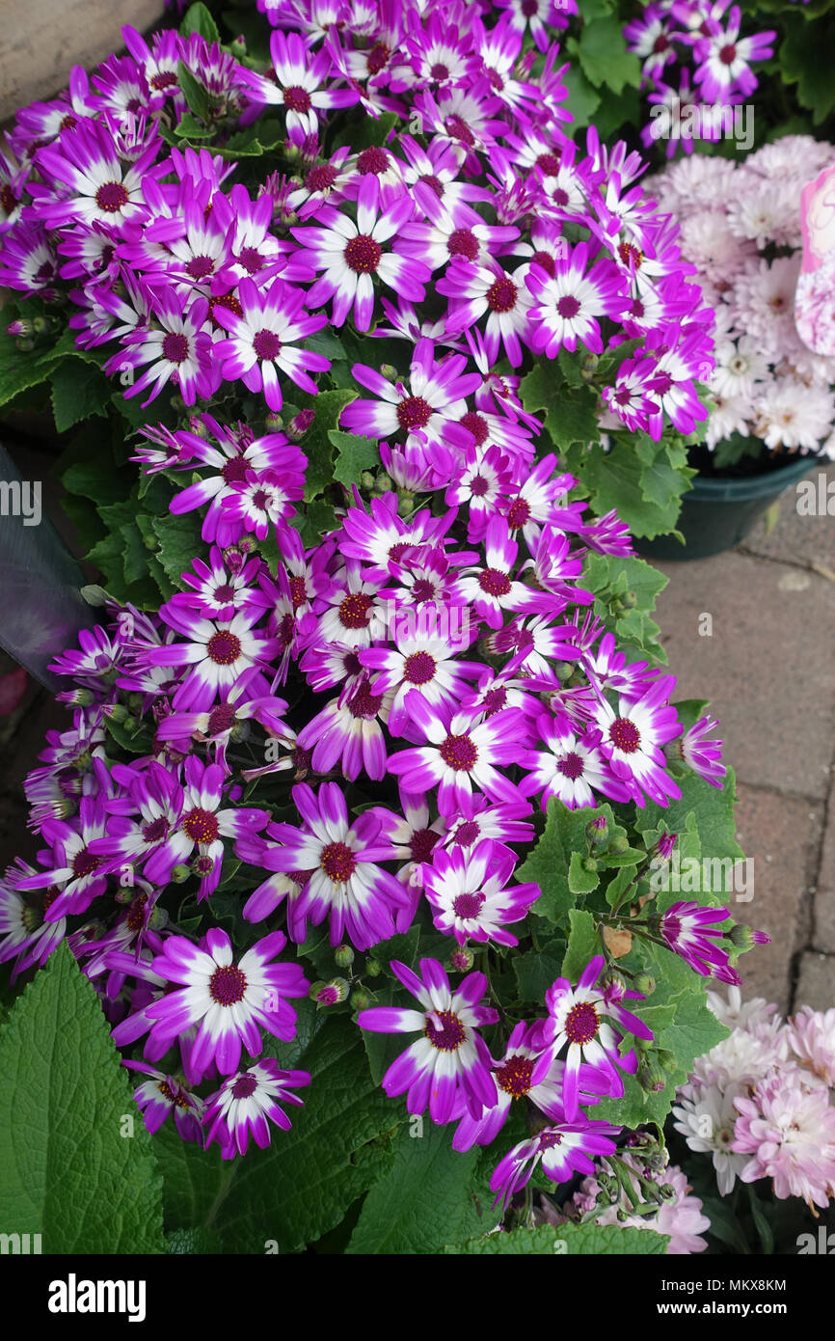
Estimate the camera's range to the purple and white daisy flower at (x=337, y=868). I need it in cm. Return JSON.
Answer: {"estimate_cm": 37.9}
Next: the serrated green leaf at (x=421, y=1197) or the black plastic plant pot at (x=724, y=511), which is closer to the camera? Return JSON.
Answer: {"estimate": "serrated green leaf"}
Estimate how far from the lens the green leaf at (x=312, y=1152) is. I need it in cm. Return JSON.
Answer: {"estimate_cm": 39.5}
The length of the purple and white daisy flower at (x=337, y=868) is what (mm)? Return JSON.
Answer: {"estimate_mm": 48}
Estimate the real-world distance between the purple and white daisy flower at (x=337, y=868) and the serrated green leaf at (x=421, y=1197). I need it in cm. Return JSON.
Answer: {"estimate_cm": 10.2}
